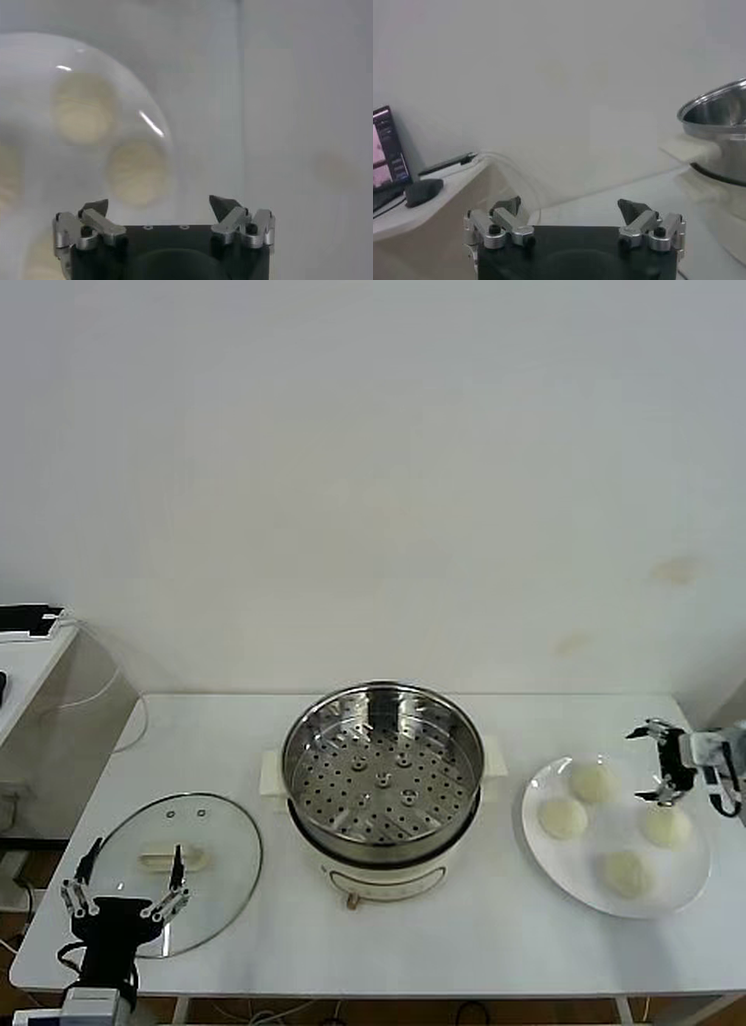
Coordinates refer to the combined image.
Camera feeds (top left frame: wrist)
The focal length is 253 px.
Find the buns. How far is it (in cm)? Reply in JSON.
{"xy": [137, 171], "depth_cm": 34.5}
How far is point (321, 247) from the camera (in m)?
0.361
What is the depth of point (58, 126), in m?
0.298
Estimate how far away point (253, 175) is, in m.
0.471
